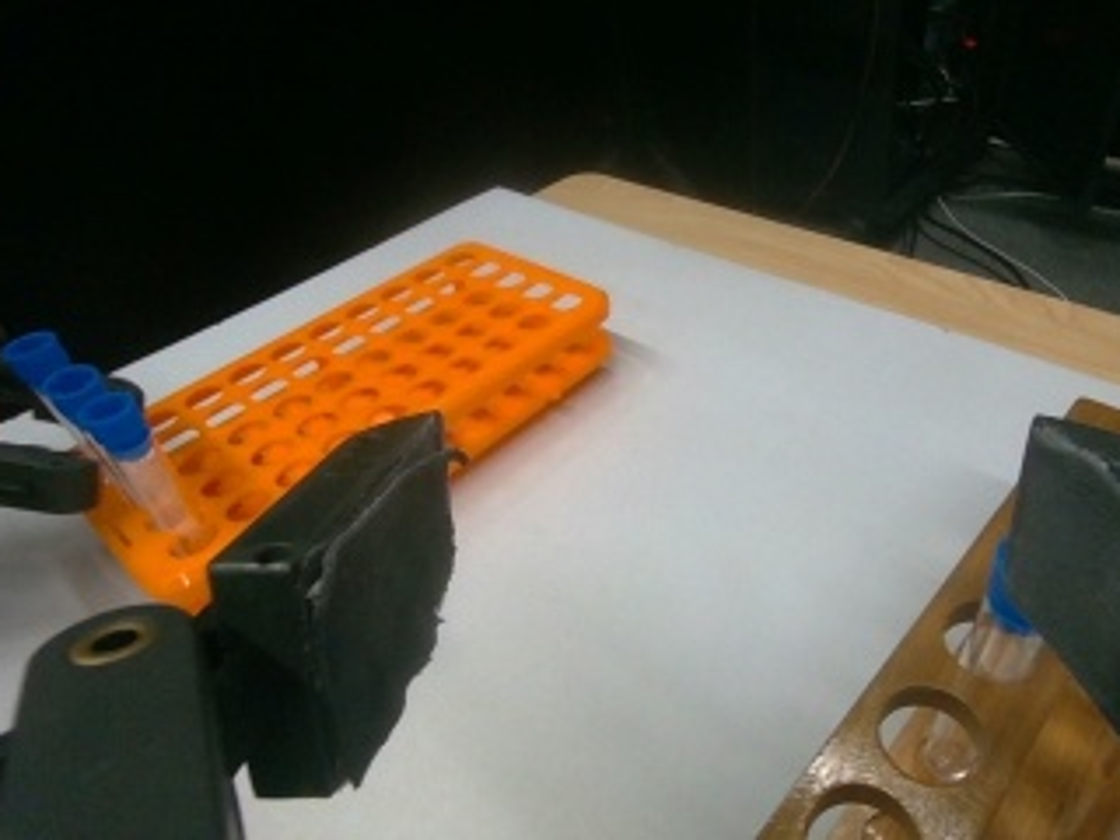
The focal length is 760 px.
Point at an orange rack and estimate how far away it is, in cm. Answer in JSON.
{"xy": [470, 341], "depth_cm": 37.8}
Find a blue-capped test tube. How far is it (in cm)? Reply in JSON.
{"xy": [110, 418], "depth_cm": 24.4}
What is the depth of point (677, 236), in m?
0.589
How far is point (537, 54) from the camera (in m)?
1.450
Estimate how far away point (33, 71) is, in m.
0.822
